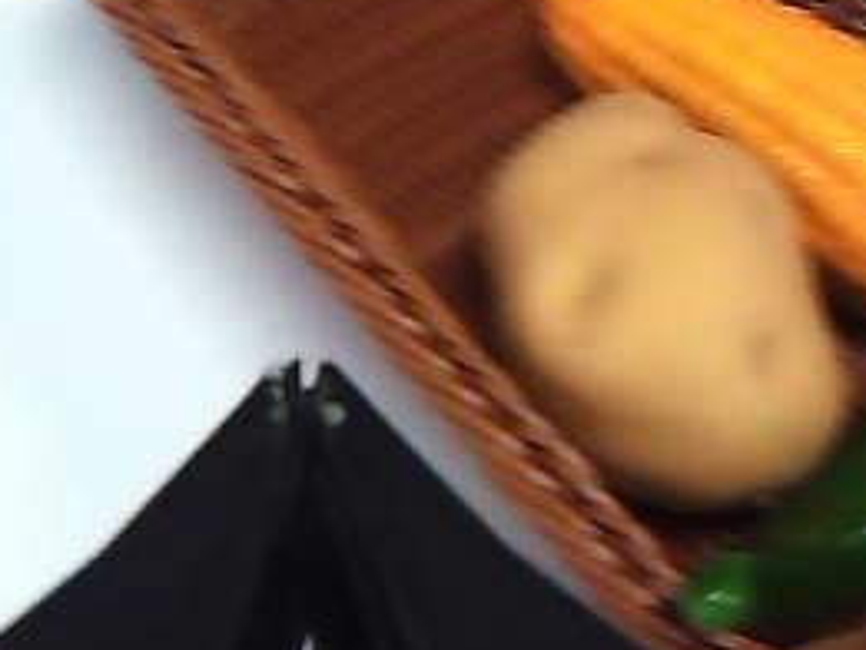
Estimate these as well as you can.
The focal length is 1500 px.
the potato at (665, 326) long side: 4 inches.
depth to the potato at (665, 326): 11 inches.
